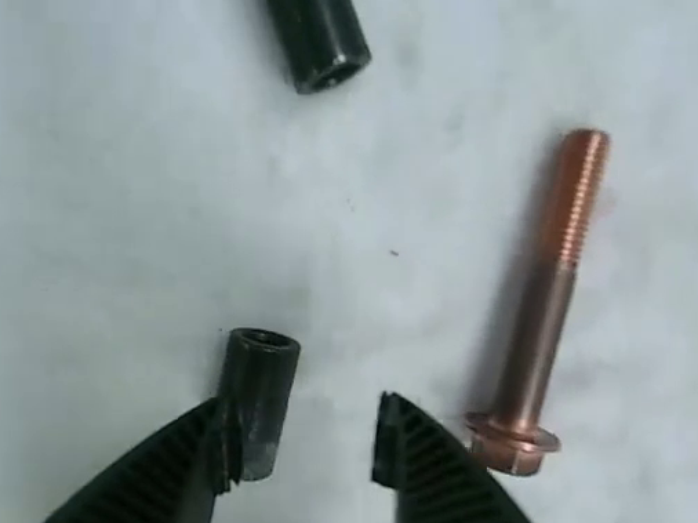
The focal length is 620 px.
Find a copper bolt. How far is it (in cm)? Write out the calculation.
Location: (544, 309)
Endpoints: (506, 472), (562, 139)
Span in pixels = √((562 − 506)² + (472 − 139)²) = 338 px
Real span ≈ 7.0 cm
Distance = focal length × real span / span in pixels = 620 × 7.0 / 338 = 12.8 cm
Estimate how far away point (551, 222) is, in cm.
12.6
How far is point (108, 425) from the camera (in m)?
0.166
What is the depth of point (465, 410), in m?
0.143
